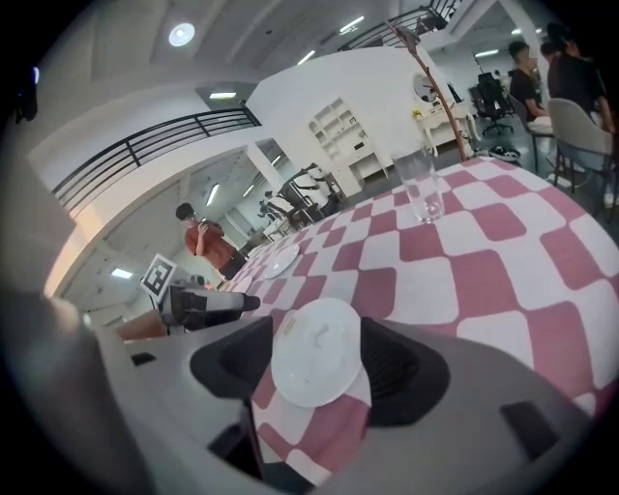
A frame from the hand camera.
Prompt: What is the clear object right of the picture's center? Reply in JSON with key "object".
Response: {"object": "drinking glass"}

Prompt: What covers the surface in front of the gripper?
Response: A red and white checkered tablecloth

Prompt: Which one's nearer, the point at [298, 366] or the point at [363, 234]?
Response: The point at [298, 366]

Prompt: How far back from the lens is the plate at pixel [316, 351]?
Response: About 0.173 m

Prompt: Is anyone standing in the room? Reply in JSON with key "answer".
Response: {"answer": "yes"}

Prompt: Depth estimate for the point at [219, 252], please.
Response: About 1.558 m

Prompt: depth from camera for the point at [321, 342]
Response: About 0.180 m

